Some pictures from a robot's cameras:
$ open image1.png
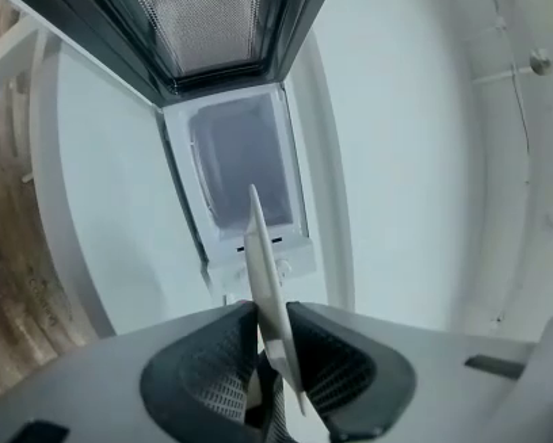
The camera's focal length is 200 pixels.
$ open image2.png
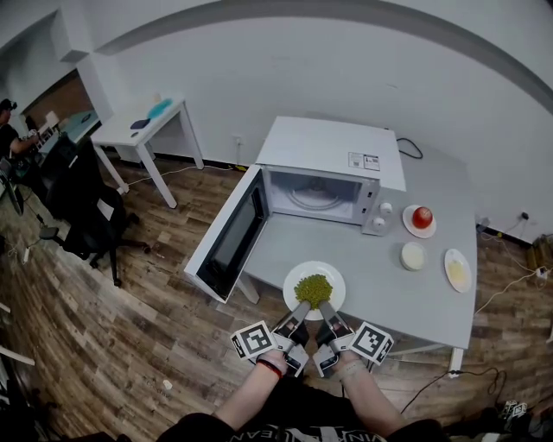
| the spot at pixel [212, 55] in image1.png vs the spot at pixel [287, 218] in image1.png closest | the spot at pixel [212, 55] in image1.png |
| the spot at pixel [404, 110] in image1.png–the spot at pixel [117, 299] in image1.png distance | 163 cm |
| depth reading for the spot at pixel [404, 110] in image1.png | 114 cm |
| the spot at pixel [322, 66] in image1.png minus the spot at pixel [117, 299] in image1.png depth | 84 cm |
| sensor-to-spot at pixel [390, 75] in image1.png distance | 106 cm |
